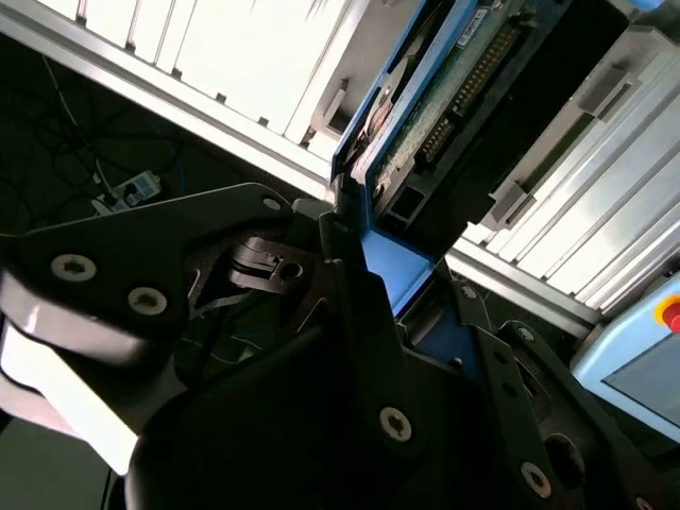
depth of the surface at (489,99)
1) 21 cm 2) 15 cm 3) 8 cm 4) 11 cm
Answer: 4
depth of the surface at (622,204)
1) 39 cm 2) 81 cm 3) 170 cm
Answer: 1
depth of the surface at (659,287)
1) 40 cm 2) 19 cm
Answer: 1
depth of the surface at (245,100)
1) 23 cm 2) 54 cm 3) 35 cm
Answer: 3
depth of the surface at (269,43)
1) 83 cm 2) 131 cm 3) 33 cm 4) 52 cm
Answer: 3
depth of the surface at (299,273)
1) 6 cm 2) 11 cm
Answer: 2
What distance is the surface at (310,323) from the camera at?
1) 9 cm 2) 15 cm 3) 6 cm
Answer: 1
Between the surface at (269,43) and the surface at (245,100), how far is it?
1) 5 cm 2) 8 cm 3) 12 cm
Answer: 1
